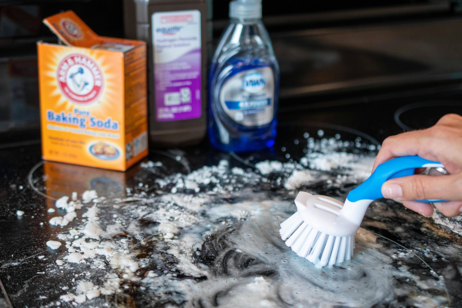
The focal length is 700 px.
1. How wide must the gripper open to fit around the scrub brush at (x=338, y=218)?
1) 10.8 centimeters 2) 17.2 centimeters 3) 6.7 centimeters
3)
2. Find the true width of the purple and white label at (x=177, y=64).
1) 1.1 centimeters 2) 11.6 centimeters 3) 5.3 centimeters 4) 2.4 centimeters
3)
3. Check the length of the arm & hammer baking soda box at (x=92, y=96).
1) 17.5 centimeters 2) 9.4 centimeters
1)
